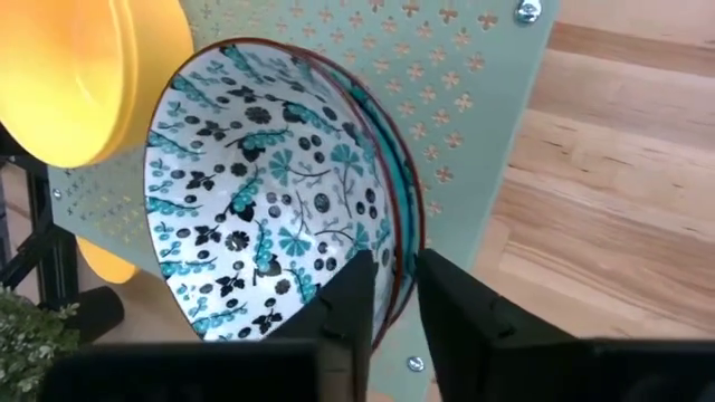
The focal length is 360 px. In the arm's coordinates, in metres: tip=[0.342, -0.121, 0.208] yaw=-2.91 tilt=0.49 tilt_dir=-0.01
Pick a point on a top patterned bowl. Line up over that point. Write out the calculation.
Top patterned bowl: at (269, 193)
Going straight down, the gripper lands at: (398, 262)
Error right in the image: about -0.081 m
Error up in the image: about 0.006 m
Image right, in the arm's axes = (cos(yaw), sin(yaw)) = (cos(-2.91), sin(-2.91)) = (-0.973, -0.230)
Image up, in the arm's axes = (-sin(yaw), cos(yaw)) = (0.230, -0.973)
Move = error right * image right + error up * image up = -0.081 * (-0.973, -0.230) + 0.006 * (0.230, -0.973) = (0.080, 0.013) m
Target = tip + move = (0.342, -0.121) + (0.080, 0.013) = (0.422, -0.108) m
Length of the move = sqrt(0.080^2 + 0.013^2) = 0.081 m
Lined up before the move (within 0.02 m)? 0.081 >= 0.02, so no
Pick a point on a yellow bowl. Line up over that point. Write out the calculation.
Yellow bowl: at (93, 51)
Going straight down, the gripper lands at: (398, 262)
Error right in the image: about -0.211 m
Error up in the image: about 0.078 m
Image right, in the arm's axes = (cos(yaw), sin(yaw)) = (cos(-2.91), sin(-2.91)) = (-0.973, -0.230)
Image up, in the arm's axes = (-sin(yaw), cos(yaw)) = (0.230, -0.973)
Move = error right * image right + error up * image up = -0.211 * (-0.973, -0.230) + 0.078 * (0.230, -0.973) = (0.223, -0.027) m
Target = tip + move = (0.342, -0.121) + (0.223, -0.027) = (0.565, -0.148) m
Length of the move = sqrt(0.223^2 + (-0.027)^2) = 0.225 m
Lined up before the move (within 0.02 m)? 0.225 >= 0.02, so no
